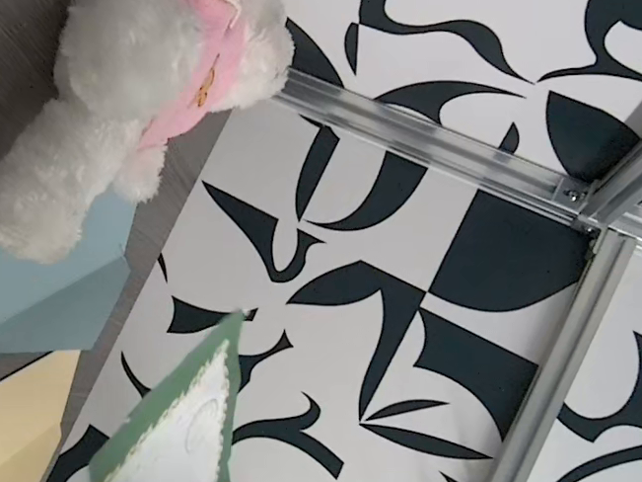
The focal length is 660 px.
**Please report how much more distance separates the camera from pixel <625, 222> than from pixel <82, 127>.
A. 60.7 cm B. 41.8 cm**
B. 41.8 cm

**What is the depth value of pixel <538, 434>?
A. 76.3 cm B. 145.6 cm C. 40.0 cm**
A. 76.3 cm

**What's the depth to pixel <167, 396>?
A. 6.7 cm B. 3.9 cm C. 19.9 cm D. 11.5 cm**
C. 19.9 cm

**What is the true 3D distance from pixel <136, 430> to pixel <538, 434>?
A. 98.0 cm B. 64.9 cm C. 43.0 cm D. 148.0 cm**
B. 64.9 cm

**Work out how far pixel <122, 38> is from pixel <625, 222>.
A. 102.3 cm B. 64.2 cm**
B. 64.2 cm

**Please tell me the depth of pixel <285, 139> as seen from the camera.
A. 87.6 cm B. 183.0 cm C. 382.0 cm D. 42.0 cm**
A. 87.6 cm

